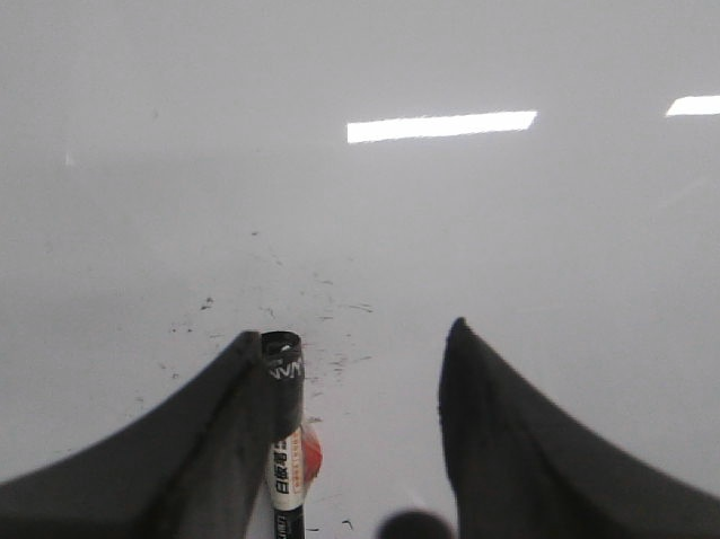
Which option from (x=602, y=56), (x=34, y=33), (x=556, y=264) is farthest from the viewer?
(x=556, y=264)

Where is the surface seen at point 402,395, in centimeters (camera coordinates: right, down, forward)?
(2.3, 6.7, 30.1)

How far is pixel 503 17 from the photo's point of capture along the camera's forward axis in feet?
0.826

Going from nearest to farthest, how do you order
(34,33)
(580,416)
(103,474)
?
(103,474), (34,33), (580,416)

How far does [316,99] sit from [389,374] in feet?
0.479

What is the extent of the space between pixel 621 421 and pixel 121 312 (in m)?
0.270

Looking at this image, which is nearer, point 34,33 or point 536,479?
point 536,479

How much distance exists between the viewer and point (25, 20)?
0.759 feet

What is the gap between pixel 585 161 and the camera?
275mm

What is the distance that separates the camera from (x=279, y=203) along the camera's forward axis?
0.262 meters

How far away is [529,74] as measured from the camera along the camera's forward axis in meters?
0.261

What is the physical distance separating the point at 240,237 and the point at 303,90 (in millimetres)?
74

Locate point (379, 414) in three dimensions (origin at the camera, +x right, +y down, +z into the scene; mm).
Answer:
(11, 78, 302)

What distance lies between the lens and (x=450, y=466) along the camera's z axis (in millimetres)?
115

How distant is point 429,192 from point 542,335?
102 mm

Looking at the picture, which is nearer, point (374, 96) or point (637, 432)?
point (374, 96)

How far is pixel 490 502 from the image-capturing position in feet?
0.305

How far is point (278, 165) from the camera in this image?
10.12 inches

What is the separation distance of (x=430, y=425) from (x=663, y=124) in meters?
0.196

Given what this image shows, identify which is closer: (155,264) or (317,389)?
(155,264)

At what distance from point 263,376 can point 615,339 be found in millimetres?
252

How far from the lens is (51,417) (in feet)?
0.904

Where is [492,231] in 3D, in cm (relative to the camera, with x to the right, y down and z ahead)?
(6.7, -1.9, 27.9)
